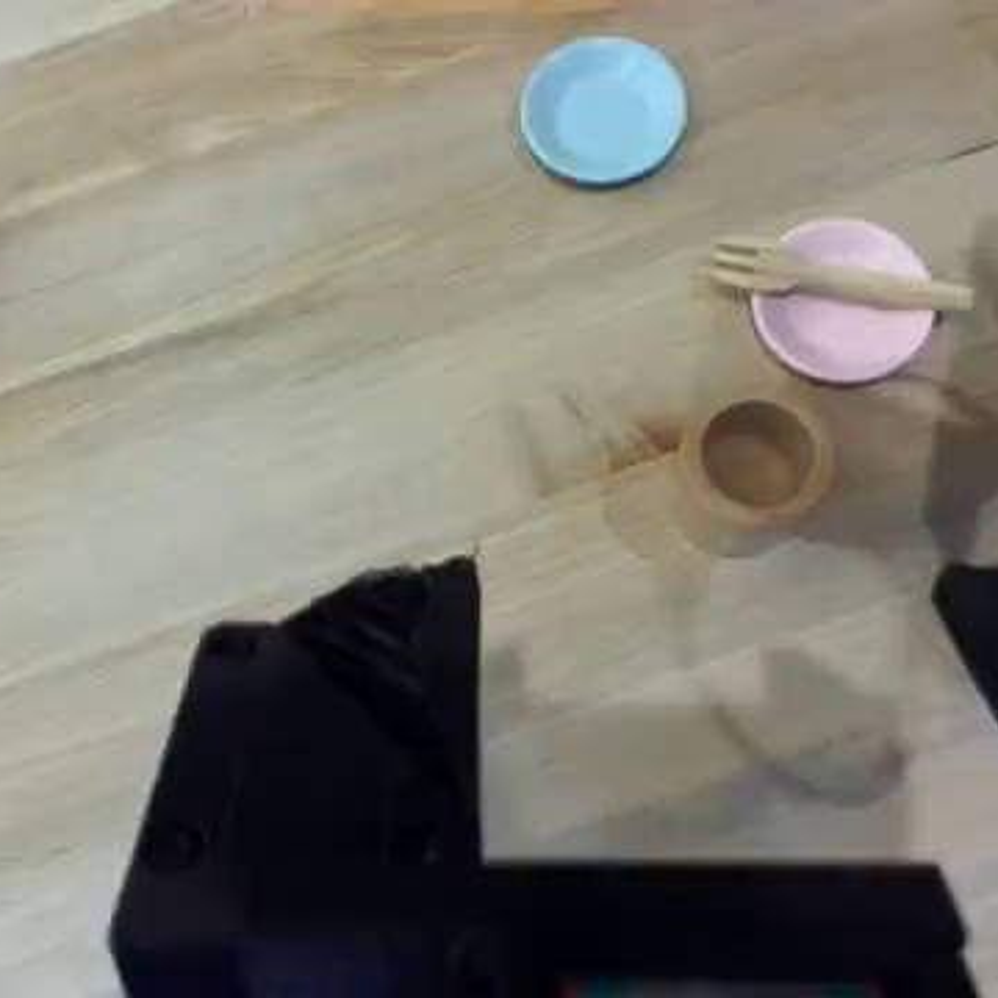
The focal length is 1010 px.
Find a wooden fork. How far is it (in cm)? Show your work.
Pixel: (760, 267)
Edges: (712, 259), (970, 296)
Apparent size = sqrt((970 - 712)^2 + (296 - 259)^2) = 261 px
Real size: about 11.2 cm
Depth = focal length * real size / apparent size = 1010 * 11.2 / 261 = 43.3 cm
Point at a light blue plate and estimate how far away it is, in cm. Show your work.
Pixel: (602, 106)
Edges: (522, 110), (686, 110)
Apparent size = 686 - 522 = 164 px
Real size: about 7.8 cm
Depth = focal length * real size / apparent size = 1010 * 7.8 / 164 = 48.0 cm
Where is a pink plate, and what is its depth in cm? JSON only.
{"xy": [841, 342], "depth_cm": 45.3}
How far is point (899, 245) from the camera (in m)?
0.455
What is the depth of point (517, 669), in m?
0.435
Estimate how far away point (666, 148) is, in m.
0.478
